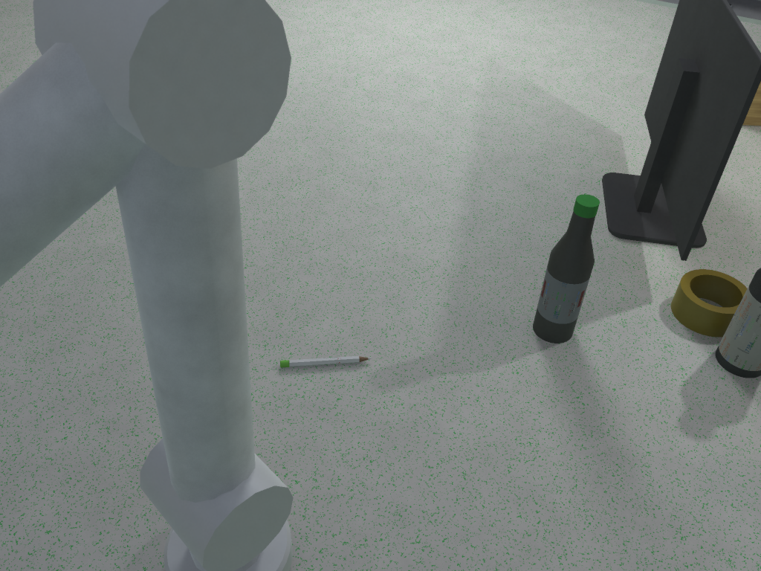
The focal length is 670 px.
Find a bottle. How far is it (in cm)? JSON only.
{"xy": [567, 275], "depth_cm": 91.3}
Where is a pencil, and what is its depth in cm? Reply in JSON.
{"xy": [322, 361], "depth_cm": 94.2}
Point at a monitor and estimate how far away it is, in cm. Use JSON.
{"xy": [687, 128], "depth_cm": 109.9}
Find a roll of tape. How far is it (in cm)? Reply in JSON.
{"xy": [713, 291], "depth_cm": 106.8}
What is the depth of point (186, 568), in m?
0.684
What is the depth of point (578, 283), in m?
0.920
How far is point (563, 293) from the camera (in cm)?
93.3
